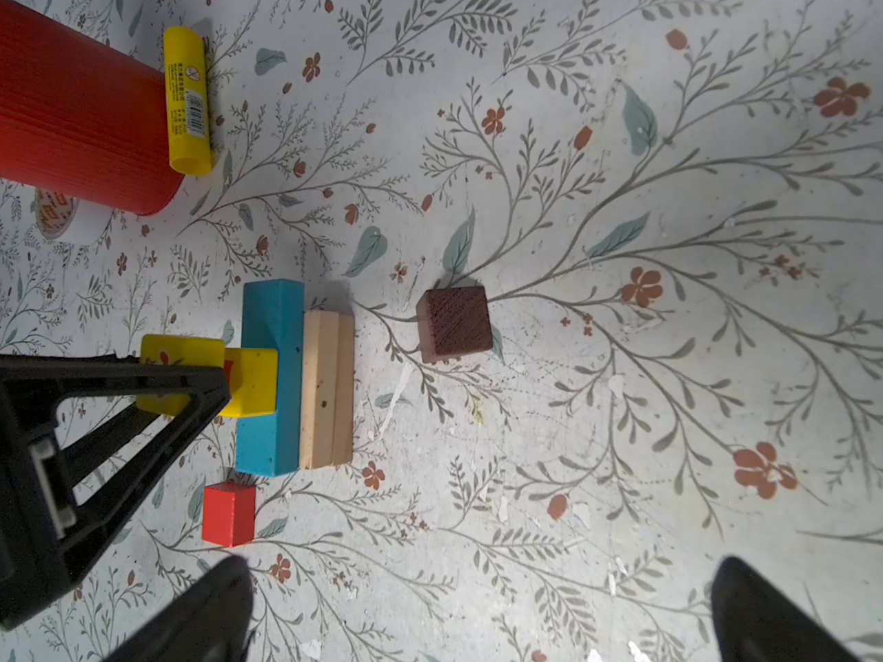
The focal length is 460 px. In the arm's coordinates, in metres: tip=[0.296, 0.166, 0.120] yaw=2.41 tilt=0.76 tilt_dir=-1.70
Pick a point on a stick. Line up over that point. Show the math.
Stick: pixel (187, 101)
Spot straight below the gripper: (606, 484)
Error right in the image ≈ -0.274 m
Error up in the image ≈ 0.223 m
Image right, in the arm's axes = (cos(yaw), sin(yaw)) = (cos(2.41), sin(2.41)) = (-0.744, 0.668)
Image up, in the arm's axes = (-sin(yaw), cos(yaw)) = (-0.668, -0.744)
Move = error right × image right + error up × image up = -0.274 × (-0.744, 0.668) + 0.223 × (-0.668, -0.744) = (0.055, -0.349) m
Goal = tip + move = (0.296, 0.166) + (0.055, -0.349) = (0.351, -0.183) m
Distance to move = √(0.055² + (-0.349)²) = 0.353 m
Lined up before moving (within 0.02 m)? 0.353 ≥ 0.02, so no
